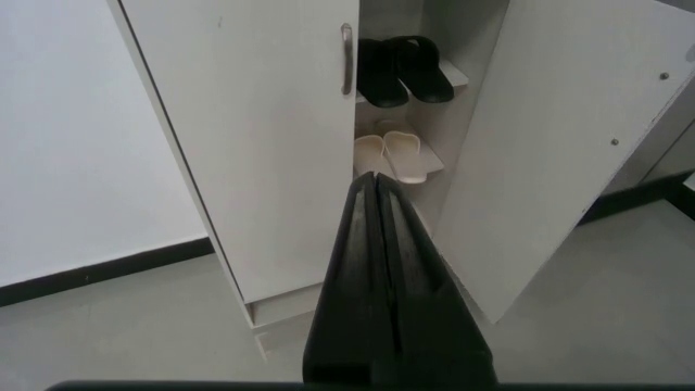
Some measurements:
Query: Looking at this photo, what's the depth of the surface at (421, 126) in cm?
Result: 79.3 cm
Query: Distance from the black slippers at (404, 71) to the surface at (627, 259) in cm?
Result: 90.6 cm
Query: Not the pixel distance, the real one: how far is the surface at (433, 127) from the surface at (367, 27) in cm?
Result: 23.7 cm
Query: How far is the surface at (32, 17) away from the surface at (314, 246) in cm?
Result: 55.7 cm
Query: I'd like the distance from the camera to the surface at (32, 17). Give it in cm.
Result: 52.5 cm
